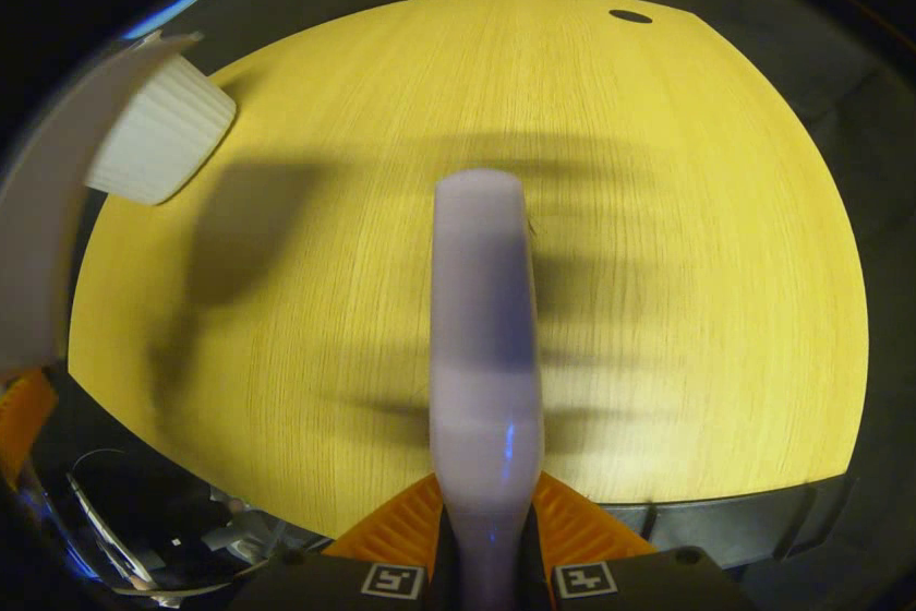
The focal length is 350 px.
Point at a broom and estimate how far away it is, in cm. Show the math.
Location: (485, 351)
Edge pixels: (430, 445), (542, 445)
Size in pixels = 542 − 430 = 112 px
Physical size ≈ 3.4 cm
Depth = focal length × physical size ÷ size in pixels = 350 × 3.4 ÷ 112 = 10.6 cm
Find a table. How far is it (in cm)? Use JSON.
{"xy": [707, 264], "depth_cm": 16.5}
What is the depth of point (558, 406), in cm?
17.6
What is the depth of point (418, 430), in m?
0.190
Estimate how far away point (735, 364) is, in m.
0.159
